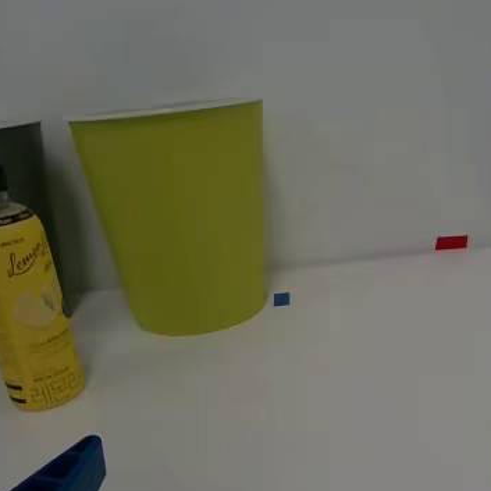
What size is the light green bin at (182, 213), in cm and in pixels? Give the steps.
Actual span ≈ 22.9 cm
Opposite edges: (165, 109), (190, 333)
Span in pixels = √((190 − 165)² + (333 − 109)²) = 225 px
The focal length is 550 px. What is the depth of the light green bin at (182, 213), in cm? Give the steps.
Distance = focal length × actual span / span in pixels = 550 × 22.9 / 225 = 56.0 cm
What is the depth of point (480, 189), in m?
0.733
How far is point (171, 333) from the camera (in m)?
0.583
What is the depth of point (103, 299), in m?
0.702
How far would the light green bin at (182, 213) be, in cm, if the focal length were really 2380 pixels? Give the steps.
Distance = focal length × actual span / span in pixels = 2380 × 22.9 / 225 = 242.2 cm
